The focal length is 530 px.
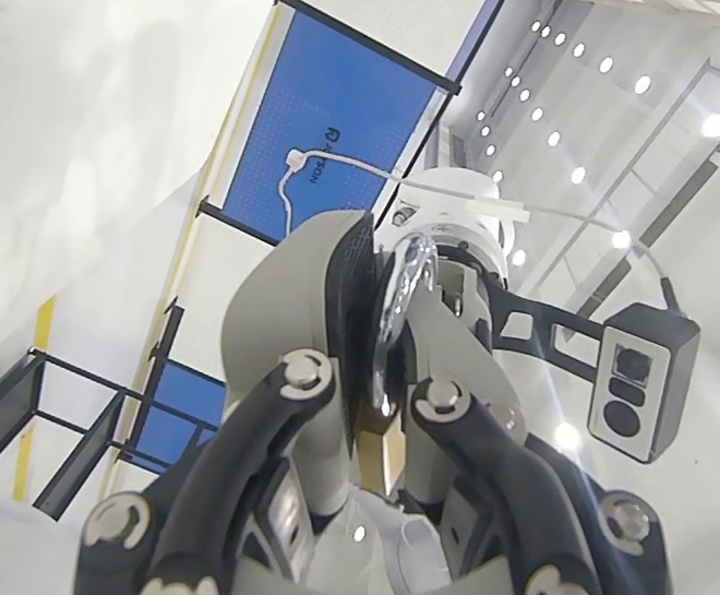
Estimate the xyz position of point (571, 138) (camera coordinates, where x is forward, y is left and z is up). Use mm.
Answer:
(6492, -2733, 2059)

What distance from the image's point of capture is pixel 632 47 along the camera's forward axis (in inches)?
231.11

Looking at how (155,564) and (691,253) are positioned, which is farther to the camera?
(691,253)

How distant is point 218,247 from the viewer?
13.659 ft

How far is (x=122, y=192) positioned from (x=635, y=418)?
421 millimetres

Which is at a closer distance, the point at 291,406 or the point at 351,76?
the point at 291,406

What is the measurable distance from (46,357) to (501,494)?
2667 millimetres

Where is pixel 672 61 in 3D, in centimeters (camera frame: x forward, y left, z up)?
(531.0, -341.8, 257.3)

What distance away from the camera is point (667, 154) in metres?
5.341

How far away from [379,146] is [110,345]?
7.245 feet

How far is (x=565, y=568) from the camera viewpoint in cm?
6.5

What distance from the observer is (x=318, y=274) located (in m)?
0.114

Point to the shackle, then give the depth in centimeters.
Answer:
[405, 285], 12.0 centimeters

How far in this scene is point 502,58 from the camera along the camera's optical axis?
6.701 metres

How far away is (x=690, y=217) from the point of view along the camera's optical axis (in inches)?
203.47

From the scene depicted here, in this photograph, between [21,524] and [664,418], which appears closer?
[664,418]

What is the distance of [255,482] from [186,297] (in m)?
4.617

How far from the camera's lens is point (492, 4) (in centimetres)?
288.6
